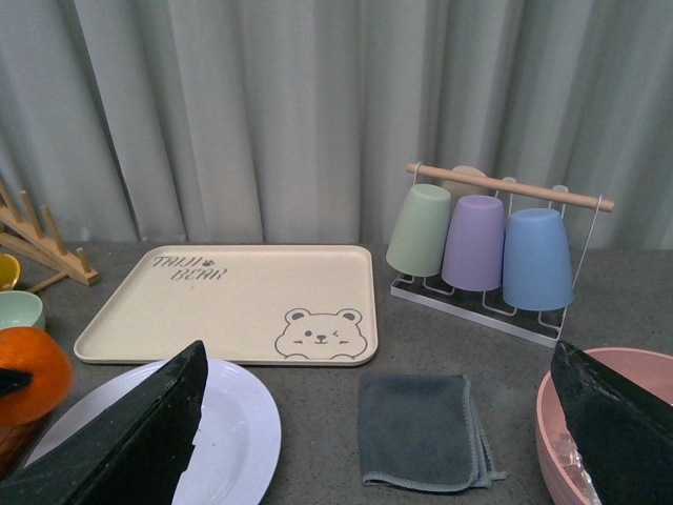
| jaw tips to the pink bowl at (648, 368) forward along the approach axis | 20 centimeters |
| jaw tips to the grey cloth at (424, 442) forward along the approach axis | 18 centimeters |
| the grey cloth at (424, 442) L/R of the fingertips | Right |
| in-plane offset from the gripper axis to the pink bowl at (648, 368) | Right by 27 centimeters / down by 21 centimeters |
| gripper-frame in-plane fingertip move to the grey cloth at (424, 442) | Right by 7 centimeters / down by 28 centimeters |
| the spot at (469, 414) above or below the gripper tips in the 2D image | Below |
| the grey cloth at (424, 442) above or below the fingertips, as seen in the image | Below |
